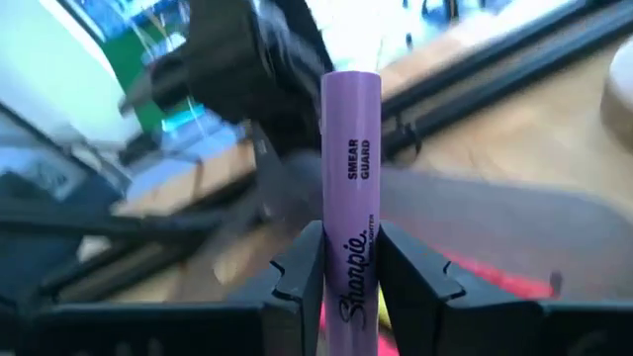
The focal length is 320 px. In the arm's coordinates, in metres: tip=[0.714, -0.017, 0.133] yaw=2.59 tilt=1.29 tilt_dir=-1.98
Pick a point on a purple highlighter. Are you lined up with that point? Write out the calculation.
Purple highlighter: at (350, 188)
Where the gripper would land if it went straight down: (353, 233)
Offset right in the image ≈ 0.009 m
Offset up in the image ≈ -0.006 m (as if seen from straight overhead; perspective puts the point's pixel above the landing spot)
Image right, in the arm's axes = (cos(yaw), sin(yaw)) = (cos(2.59), sin(2.59)) = (-0.852, 0.524)
Image up, in the arm's axes = (-sin(yaw), cos(yaw)) = (-0.524, -0.852)
Move = offset right * image right + offset up * image up = 0.009 * (-0.852, 0.524) + (-0.006) * (-0.524, -0.852) = (-0.005, 0.010) m
Target = tip + move = (0.714, -0.017) + (-0.005, 0.010) = (0.709, -0.007) m
Length of the move = sqrt((-0.005)^2 + 0.010^2) = 0.011 m
Lined up (within 0.02 m)? 0.011 < 0.02, so yes
